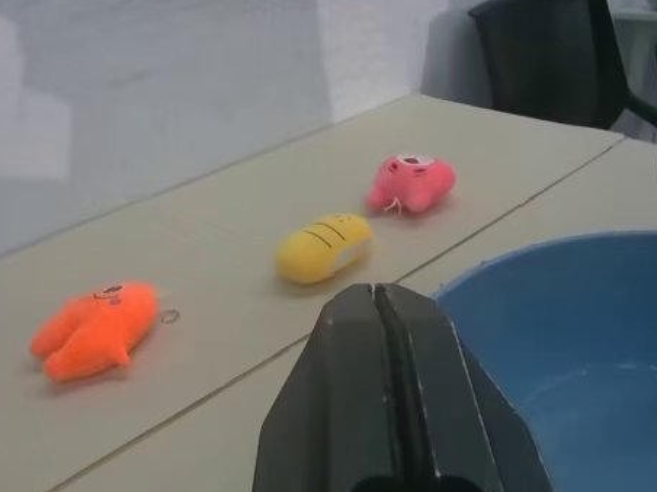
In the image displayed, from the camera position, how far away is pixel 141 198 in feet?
2.31

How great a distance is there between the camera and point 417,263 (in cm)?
50.6

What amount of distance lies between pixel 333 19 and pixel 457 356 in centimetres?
79.0

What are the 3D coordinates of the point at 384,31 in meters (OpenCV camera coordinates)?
(0.081, -0.311, 0.839)

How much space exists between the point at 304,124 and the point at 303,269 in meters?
0.40

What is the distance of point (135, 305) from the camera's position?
432mm

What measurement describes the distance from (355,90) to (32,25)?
1.399ft

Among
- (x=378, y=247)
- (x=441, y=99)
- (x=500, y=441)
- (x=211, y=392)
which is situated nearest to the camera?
(x=500, y=441)

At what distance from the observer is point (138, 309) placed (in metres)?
0.43

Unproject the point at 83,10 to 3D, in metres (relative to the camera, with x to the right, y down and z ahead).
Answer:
(-0.255, -0.245, 0.603)

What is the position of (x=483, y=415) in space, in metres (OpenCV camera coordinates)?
(0.018, 0.019, 0.064)

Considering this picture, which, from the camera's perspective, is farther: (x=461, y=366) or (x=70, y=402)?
(x=70, y=402)

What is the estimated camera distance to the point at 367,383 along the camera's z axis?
0.214 feet

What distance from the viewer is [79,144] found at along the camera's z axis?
644 mm

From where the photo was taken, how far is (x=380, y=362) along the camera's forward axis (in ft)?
0.23

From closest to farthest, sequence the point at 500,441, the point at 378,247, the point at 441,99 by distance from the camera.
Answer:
the point at 500,441 < the point at 378,247 < the point at 441,99

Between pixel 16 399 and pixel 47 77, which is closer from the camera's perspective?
pixel 16 399

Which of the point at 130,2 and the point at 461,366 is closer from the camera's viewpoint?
the point at 461,366

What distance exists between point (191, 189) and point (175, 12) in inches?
8.13

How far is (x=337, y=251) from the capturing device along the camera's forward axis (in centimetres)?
47.8

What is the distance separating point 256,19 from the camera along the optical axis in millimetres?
727

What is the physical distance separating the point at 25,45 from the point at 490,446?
0.66m
